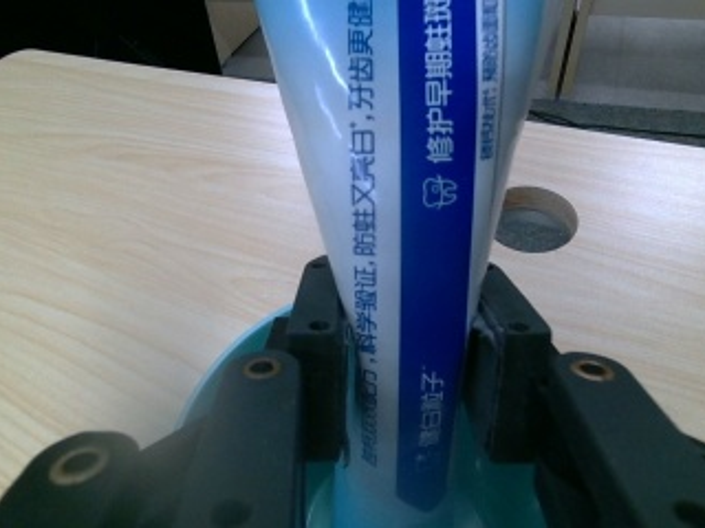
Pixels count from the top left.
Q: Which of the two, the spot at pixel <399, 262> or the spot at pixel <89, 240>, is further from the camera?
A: the spot at pixel <89, 240>
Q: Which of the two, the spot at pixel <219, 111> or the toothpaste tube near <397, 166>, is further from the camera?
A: the spot at pixel <219, 111>
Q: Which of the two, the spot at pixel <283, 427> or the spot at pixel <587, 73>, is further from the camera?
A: the spot at pixel <587, 73>
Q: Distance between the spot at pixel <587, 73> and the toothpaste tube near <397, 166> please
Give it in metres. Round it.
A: 1.63 metres
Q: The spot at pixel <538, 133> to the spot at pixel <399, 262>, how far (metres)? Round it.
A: 0.27 metres
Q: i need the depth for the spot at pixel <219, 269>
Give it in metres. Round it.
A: 0.27 metres
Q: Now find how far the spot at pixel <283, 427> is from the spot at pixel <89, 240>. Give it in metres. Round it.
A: 0.29 metres
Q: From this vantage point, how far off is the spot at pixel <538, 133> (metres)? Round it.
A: 0.30 metres
